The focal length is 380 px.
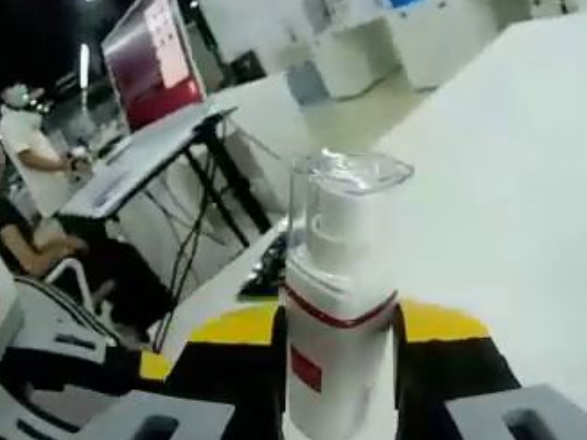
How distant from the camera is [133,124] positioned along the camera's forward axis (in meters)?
0.76

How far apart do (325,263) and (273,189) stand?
208.7cm

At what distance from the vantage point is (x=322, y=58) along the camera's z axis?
3543 millimetres

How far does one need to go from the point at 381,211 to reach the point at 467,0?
108.51 inches

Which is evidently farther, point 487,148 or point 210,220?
point 210,220

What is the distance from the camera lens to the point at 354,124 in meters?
3.01

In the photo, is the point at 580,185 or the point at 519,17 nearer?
the point at 580,185

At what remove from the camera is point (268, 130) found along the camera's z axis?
208.5 centimetres

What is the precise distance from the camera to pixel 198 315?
472mm

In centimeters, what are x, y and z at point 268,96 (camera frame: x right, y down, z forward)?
(-14.8, -68.4, 204.2)

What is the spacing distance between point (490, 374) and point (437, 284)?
0.27 m

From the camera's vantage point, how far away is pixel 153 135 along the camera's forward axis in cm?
62.9

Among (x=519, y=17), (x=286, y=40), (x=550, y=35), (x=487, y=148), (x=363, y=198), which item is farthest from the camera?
(x=286, y=40)

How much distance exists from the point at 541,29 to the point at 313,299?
1.00 metres

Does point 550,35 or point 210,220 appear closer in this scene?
point 550,35

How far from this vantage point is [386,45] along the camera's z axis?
357.7 centimetres

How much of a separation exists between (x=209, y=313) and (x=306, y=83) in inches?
165.08

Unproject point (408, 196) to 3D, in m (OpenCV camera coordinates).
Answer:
(0.144, -0.027, 0.464)

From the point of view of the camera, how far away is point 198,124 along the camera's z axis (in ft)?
1.75

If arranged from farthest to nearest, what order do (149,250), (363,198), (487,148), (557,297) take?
(149,250)
(487,148)
(557,297)
(363,198)

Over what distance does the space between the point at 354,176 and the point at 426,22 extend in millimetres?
2907

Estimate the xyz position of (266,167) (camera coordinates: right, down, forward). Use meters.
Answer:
(-0.152, -0.290, 2.126)

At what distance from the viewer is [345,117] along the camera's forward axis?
3.27 metres
